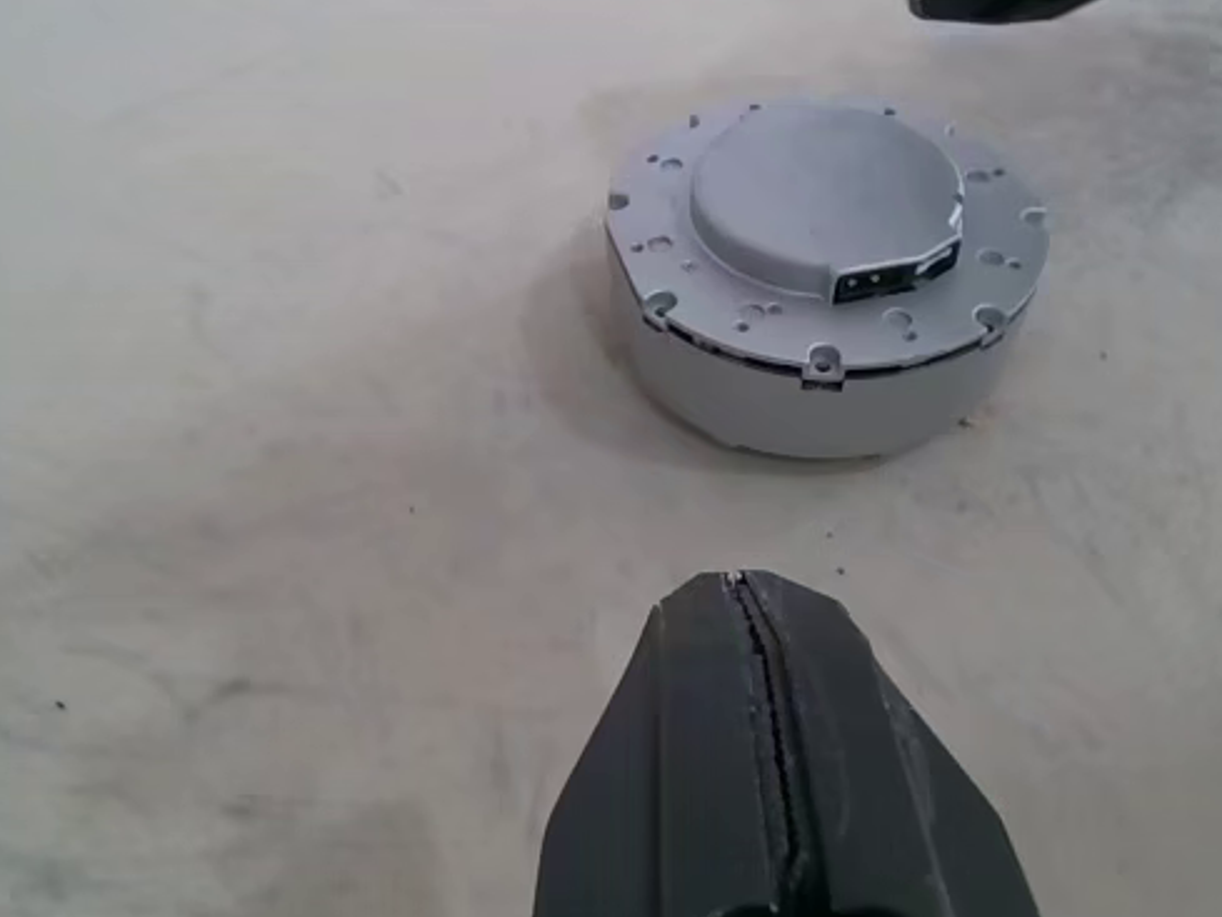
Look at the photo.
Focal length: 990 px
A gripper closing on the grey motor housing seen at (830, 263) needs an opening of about 8.8 cm.
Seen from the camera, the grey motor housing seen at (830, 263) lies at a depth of 19.6 cm.
